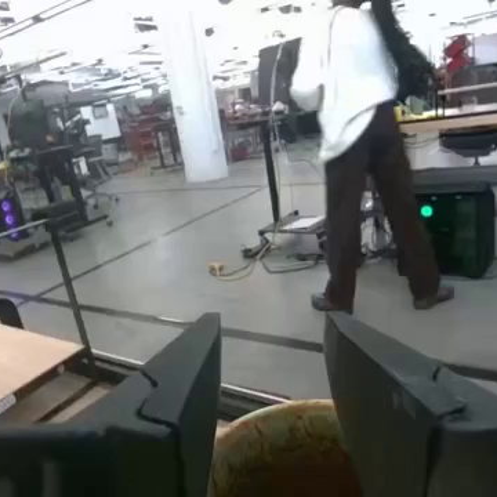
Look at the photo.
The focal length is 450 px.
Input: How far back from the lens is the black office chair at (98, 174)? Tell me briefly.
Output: Looks like 533.0 cm.
